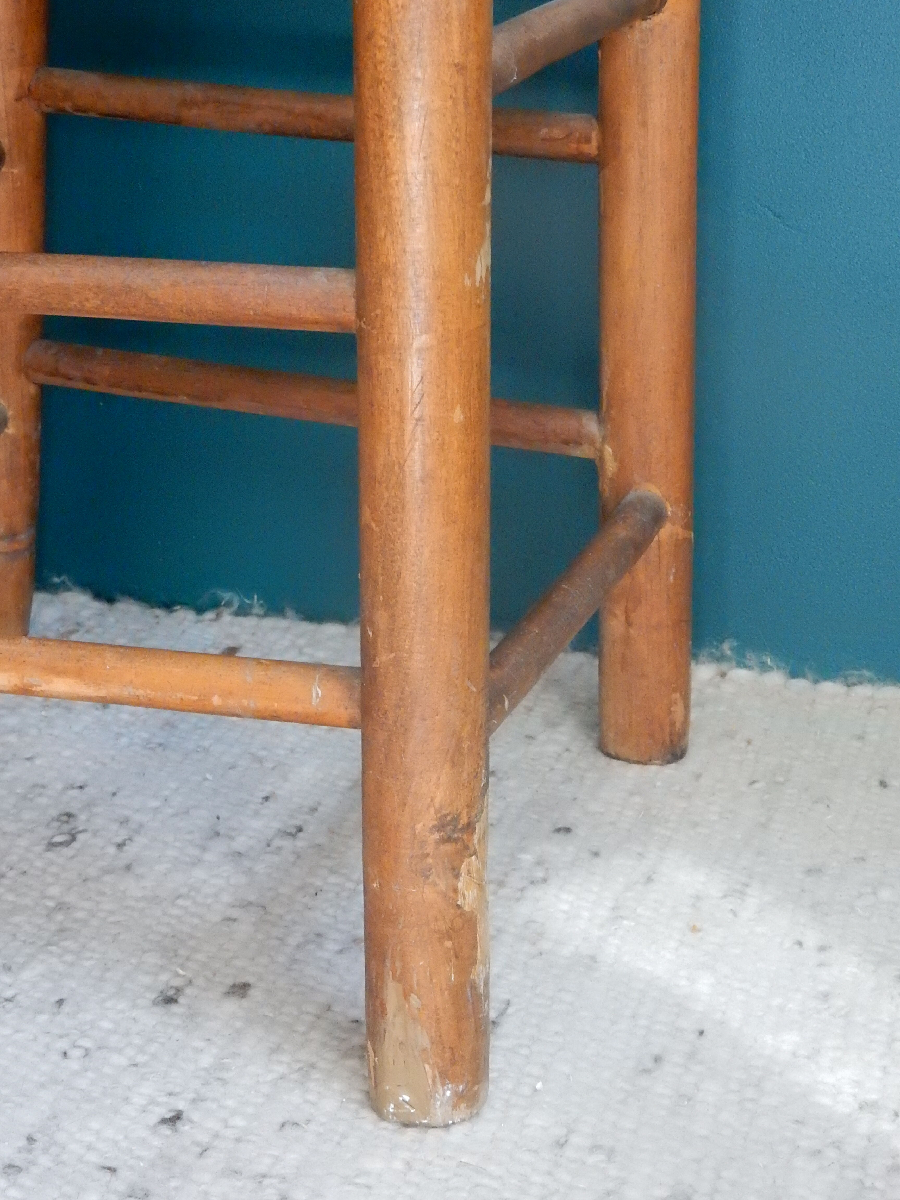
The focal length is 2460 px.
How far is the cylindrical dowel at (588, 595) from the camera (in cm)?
97.0
